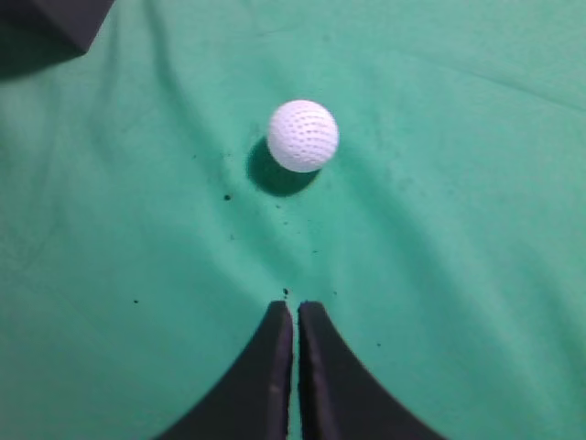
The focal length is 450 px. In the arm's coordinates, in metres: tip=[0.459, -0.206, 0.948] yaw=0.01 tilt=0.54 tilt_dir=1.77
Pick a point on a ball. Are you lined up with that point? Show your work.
Ball: at (303, 136)
Where the gripper would land: (312, 273)
Offset right in the image: about -0.002 m
Offset up in the image: about 0.074 m
Image right, in the arm's axes = (cos(yaw), sin(yaw)) = (cos(0.01), sin(0.01)) = (1.000, 0.010)
Image up, in the arm's axes = (-sin(yaw), cos(yaw)) = (-0.010, 1.000)
Move = offset right * image right + offset up * image up = -0.002 * (1.000, 0.010) + 0.074 * (-0.010, 1.000) = (-0.003, 0.074) m
New position = tip + move = (0.459, -0.206) + (-0.003, 0.074) = (0.456, -0.132) m
Distance to move = sqrt((-0.003)^2 + 0.074^2) = 0.074 m
Lined up (within 0.02 m)? 0.074 >= 0.02, so no
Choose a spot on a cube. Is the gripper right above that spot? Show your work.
Cube: at (51, 22)
Where the gripper would land: (312, 273)
Offset right in the image: about -0.147 m
Offset up in the image: about 0.144 m
Image right, in the arm's axes = (cos(yaw), sin(yaw)) = (cos(0.01), sin(0.01)) = (1.000, 0.010)
Image up, in the arm's axes = (-sin(yaw), cos(yaw)) = (-0.010, 1.000)
Move = offset right * image right + offset up * image up = -0.147 * (1.000, 0.010) + 0.144 * (-0.010, 1.000) = (-0.148, 0.143) m
New position = tip + move = (0.459, -0.206) + (-0.148, 0.143) = (0.311, -0.063) m
Distance to move = sqrt((-0.148)^2 + 0.143^2) = 0.206 m
Lined up (within 0.02 m)? 0.206 >= 0.02, so no
